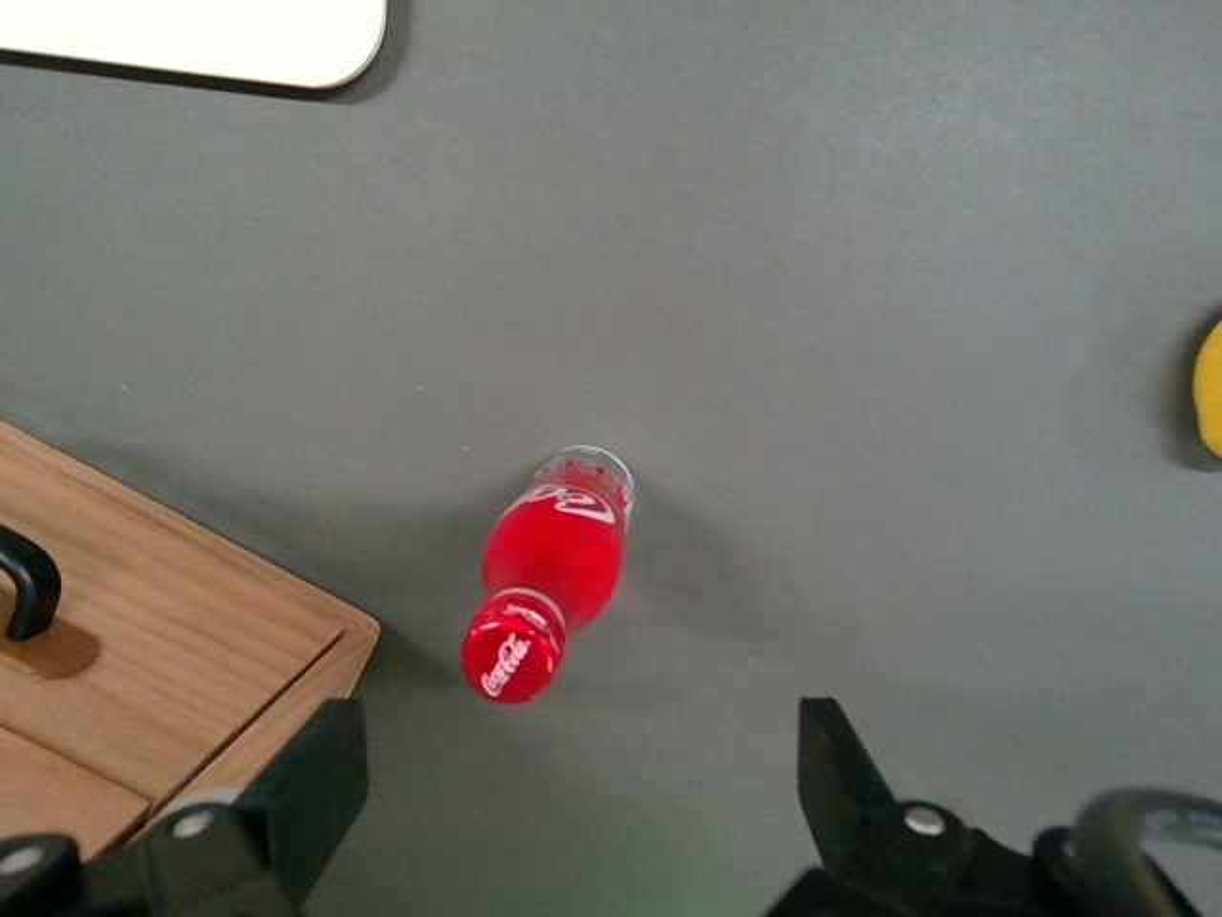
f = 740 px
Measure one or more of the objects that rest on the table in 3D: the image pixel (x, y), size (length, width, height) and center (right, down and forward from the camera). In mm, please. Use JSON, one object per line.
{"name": "red Coca-Cola bottle", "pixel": [552, 560], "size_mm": [48, 37, 191], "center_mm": [-18, 30, 297]}

